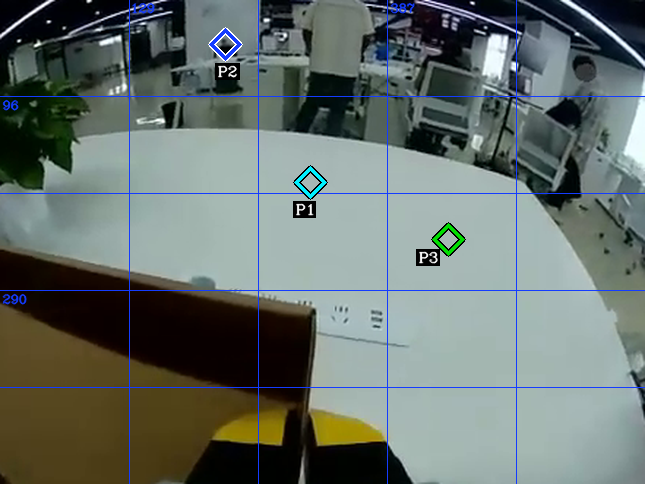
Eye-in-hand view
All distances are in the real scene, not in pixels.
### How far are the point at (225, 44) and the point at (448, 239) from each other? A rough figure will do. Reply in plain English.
They're about 539 cm apart.

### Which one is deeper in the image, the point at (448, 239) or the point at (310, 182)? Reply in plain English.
Farther: the point at (310, 182)

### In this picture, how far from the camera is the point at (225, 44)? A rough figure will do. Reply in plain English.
Roughly 428 cm from the viewpoint.

